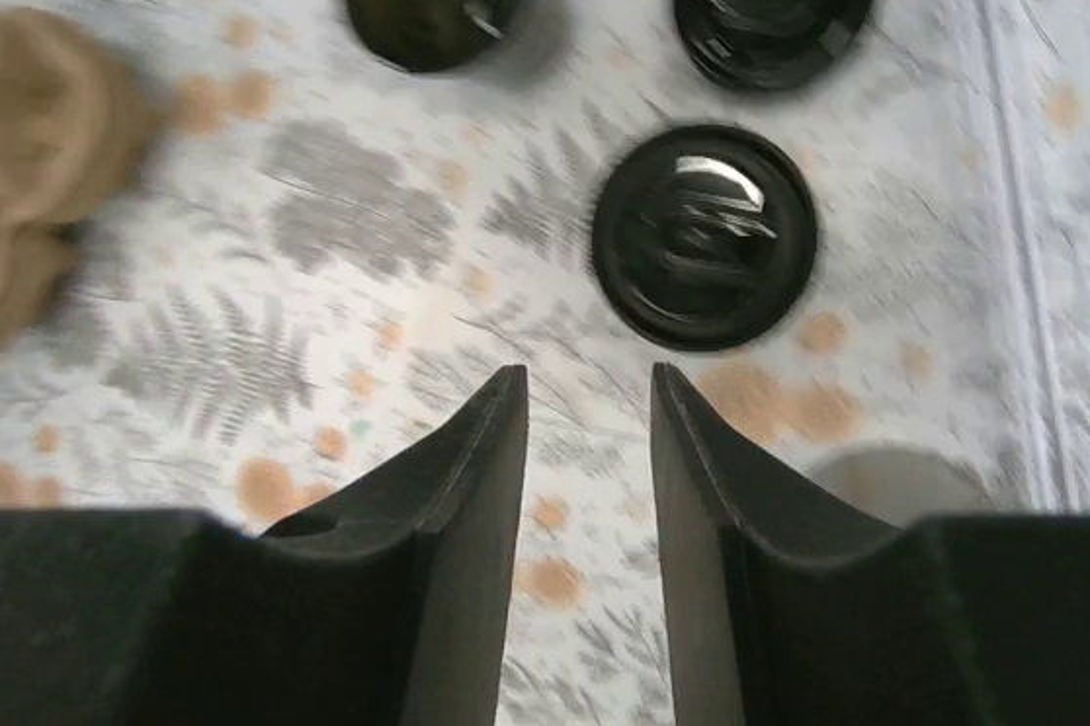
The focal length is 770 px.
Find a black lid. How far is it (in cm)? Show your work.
Pixel: (704, 241)
Opposite edges: (592, 238), (817, 238)
Span in pixels = 817 - 592 = 225 px
Real span ≈ 8.2 cm
Distance = focal length × real span / span in pixels = 770 × 8.2 / 225 = 28.1 cm
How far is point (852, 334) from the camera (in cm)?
37.1
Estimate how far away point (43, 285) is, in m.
0.456
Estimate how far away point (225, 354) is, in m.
0.469
